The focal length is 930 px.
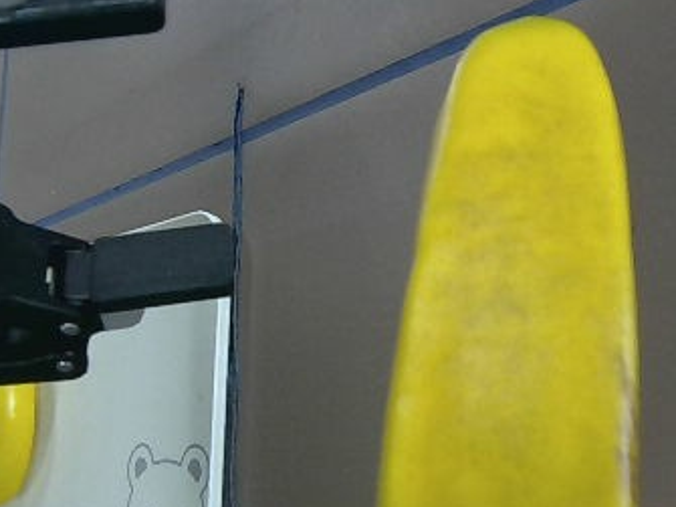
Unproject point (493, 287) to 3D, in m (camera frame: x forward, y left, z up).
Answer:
(0.114, -0.019, -0.004)

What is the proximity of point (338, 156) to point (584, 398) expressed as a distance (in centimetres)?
46.8

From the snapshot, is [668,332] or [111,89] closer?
[668,332]

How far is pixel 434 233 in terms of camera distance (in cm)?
12.2

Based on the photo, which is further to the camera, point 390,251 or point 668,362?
point 390,251

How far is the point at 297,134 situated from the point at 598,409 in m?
0.506

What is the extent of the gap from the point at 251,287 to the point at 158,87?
0.217 m

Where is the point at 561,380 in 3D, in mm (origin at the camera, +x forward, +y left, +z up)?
(107, -26, -15)

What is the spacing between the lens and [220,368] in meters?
0.617

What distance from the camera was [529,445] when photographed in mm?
105

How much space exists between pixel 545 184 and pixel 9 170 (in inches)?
35.17

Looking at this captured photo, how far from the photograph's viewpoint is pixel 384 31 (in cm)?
55.2

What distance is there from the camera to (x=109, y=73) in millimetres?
808

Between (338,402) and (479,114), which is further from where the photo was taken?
(338,402)

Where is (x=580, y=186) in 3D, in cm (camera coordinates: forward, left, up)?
(11.8, -3.1, 0.9)

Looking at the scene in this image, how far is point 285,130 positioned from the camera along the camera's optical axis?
2.006 feet

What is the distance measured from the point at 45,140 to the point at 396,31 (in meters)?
0.457

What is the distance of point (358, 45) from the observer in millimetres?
568

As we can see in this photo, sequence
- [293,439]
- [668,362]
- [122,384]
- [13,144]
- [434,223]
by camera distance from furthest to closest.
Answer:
[13,144], [122,384], [293,439], [668,362], [434,223]

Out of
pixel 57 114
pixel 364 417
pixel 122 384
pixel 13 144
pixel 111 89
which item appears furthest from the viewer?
pixel 13 144

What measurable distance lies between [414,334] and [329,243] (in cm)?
44.3

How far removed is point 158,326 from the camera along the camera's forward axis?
68.5 centimetres

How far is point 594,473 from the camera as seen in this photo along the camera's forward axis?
0.339ft
